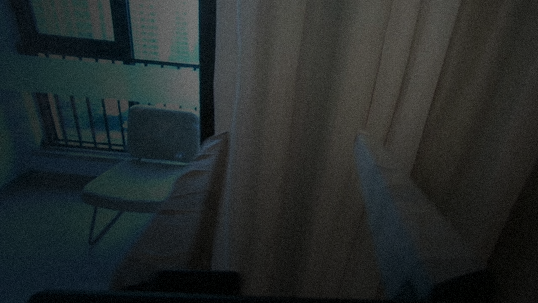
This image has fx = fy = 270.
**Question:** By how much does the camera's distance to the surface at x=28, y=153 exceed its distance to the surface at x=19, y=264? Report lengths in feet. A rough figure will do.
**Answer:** 2 feet

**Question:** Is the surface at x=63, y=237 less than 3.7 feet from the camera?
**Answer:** no

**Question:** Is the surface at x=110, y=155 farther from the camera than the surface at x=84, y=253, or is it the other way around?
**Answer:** the surface at x=110, y=155

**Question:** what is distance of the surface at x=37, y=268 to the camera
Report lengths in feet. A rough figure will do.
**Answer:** 5 feet

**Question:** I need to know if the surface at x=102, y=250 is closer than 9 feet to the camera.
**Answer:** yes

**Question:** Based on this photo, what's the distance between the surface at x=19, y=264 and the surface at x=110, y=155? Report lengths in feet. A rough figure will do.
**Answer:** 3 feet

